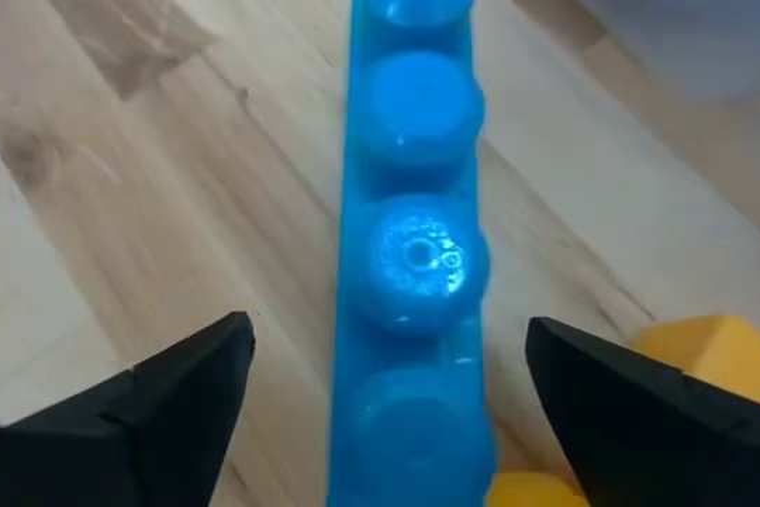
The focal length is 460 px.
Q1. Which has less clearance from the photo's bottom edge, the long blue block @ 411,441 or the yellow block @ 715,345?
A1. the long blue block

Q2. If this photo were flipped left to right, would the yellow block @ 715,345 appear to the left or right of the long blue block @ 411,441?
A2. left

Q3. If you read the photo like a line of Hebrew text, does the yellow block @ 715,345 come after or before the middle?
A3. before

